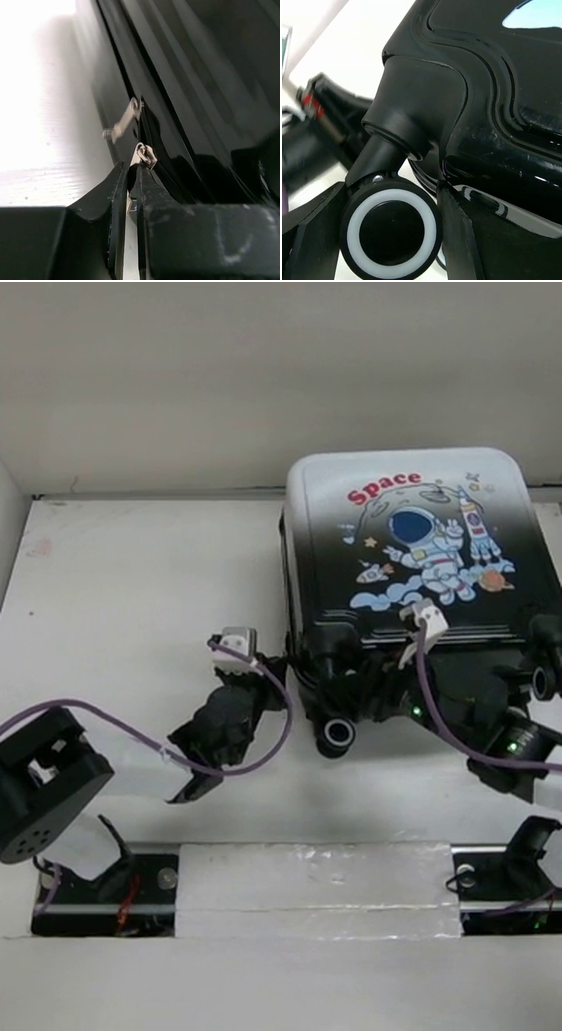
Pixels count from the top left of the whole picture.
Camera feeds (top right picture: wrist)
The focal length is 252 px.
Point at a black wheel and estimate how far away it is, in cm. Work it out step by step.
Location: (389, 236)
Edge pixels: (340, 232), (441, 232)
Size in pixels = 441 - 340 = 101 px
Physical size ~ 4.7 cm
Distance = focal length * physical size / size in pixels = 252 * 4.7 / 101 = 11.7 cm
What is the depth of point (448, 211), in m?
0.11
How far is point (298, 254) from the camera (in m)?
0.08
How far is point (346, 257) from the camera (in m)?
0.11
